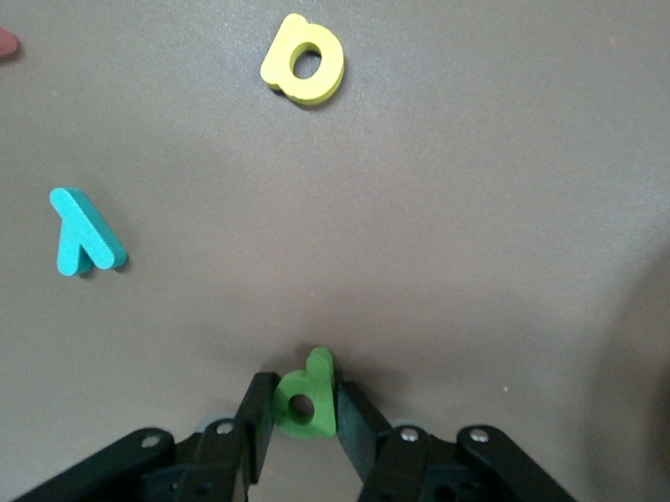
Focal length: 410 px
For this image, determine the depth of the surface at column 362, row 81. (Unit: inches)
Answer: Somewhere near 5.6 inches.
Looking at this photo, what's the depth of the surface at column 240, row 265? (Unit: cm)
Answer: Approximately 15.4 centimeters.
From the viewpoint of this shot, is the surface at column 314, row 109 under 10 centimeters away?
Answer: Nope.
